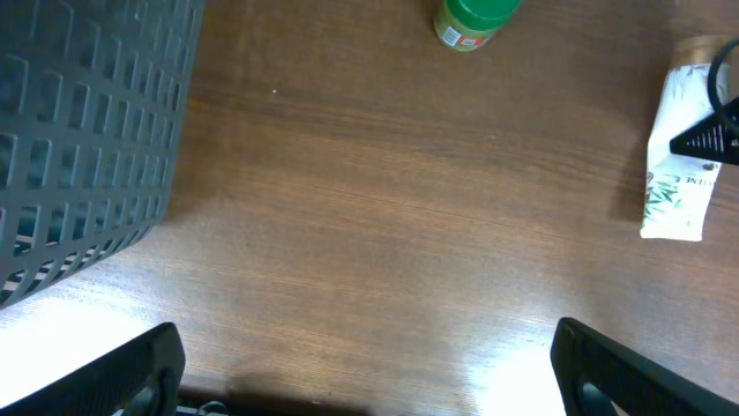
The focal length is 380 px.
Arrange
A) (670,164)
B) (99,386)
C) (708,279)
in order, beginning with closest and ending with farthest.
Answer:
(99,386), (670,164), (708,279)

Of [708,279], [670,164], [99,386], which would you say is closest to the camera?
[99,386]

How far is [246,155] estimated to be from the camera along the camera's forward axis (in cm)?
41.5

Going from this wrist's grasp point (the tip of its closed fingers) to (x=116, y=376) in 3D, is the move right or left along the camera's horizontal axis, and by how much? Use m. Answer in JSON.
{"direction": "left", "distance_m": 0.048}

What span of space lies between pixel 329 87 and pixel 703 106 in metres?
0.390

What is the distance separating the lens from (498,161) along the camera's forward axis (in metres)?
0.426

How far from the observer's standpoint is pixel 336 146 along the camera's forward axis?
0.418 m

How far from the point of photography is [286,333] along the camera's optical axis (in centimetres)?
42.6

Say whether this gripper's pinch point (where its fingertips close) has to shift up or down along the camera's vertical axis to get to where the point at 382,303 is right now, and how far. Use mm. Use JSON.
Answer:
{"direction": "down", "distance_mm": 74}

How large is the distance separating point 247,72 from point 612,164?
1.403 feet

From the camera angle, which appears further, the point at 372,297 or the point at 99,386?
the point at 372,297

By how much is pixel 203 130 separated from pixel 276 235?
141 mm

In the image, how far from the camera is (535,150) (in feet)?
1.400

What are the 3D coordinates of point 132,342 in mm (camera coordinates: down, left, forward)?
(29, 51, 80)

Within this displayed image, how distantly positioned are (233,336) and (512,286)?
1.064 ft

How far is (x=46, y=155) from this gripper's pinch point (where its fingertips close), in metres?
0.219

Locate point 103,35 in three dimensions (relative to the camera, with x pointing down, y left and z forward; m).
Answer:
(-0.108, 0.167, 0.231)

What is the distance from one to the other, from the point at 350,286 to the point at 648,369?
372 mm

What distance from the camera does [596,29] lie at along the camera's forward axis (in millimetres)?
423

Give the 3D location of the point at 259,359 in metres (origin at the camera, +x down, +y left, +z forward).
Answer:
(0.172, 0.128, 0.427)

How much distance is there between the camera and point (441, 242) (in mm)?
428

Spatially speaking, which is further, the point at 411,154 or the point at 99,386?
the point at 411,154

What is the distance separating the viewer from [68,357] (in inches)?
16.45

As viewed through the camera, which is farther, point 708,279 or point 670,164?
point 708,279

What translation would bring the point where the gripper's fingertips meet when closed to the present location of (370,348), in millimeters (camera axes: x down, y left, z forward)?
(127, 1, 336)

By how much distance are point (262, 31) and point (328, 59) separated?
0.078 meters

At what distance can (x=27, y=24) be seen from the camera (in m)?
0.173
